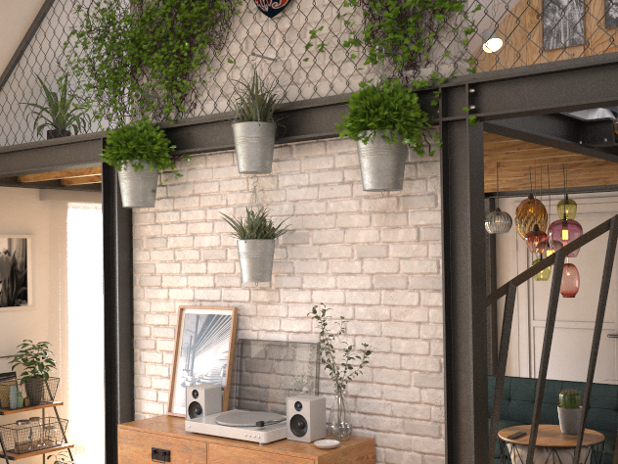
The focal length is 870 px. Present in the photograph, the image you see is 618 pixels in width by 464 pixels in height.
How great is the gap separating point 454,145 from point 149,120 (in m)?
1.80

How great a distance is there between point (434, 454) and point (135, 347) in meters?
1.98

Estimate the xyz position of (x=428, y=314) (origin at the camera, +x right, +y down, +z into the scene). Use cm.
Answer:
(52, 36, 378)

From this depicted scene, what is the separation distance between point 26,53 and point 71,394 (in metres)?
2.74

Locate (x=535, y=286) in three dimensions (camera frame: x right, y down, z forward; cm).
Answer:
(222, 53, 845)

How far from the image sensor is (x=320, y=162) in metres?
4.16

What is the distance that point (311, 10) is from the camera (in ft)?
13.7

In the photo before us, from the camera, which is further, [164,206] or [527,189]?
[527,189]

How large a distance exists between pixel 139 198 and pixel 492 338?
4.98 m

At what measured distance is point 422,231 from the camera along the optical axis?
3.80 meters

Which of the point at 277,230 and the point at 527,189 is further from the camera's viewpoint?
the point at 527,189

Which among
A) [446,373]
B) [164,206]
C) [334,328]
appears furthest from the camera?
[164,206]

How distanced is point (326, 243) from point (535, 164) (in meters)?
2.23

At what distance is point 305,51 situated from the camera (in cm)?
420

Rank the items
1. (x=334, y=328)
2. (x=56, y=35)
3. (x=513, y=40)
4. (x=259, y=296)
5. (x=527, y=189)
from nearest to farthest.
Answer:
(x=334, y=328) < (x=259, y=296) < (x=56, y=35) < (x=527, y=189) < (x=513, y=40)

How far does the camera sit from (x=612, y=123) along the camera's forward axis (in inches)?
181

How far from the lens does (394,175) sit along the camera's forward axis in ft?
12.0

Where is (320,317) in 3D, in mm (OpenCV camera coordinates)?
(52, 392, 3957)

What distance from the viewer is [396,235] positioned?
389 cm

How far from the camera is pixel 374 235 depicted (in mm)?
3962

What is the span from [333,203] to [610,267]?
1290mm

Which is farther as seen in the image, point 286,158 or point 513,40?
point 513,40

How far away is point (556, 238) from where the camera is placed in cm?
564
